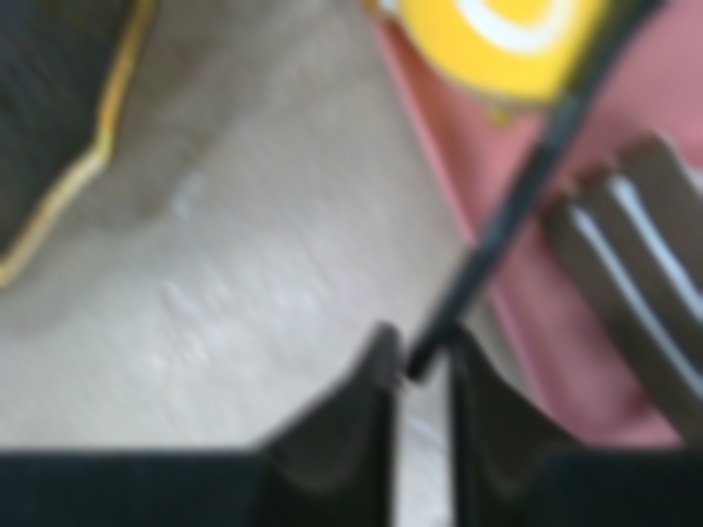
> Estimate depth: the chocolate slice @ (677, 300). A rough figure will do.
approximately 14 cm
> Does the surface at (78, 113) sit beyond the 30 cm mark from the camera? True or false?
false
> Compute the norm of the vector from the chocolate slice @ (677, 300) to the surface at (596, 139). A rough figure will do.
approximately 5 cm
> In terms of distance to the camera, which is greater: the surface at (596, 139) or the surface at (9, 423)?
the surface at (9, 423)
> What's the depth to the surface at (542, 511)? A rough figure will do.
approximately 4 cm
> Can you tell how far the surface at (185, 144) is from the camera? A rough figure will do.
approximately 18 cm
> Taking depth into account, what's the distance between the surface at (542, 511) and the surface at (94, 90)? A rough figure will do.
approximately 14 cm
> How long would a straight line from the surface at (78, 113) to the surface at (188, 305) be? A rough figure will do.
approximately 6 cm
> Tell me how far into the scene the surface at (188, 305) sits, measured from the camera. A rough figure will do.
approximately 19 cm
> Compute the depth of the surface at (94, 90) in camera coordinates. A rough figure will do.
approximately 15 cm
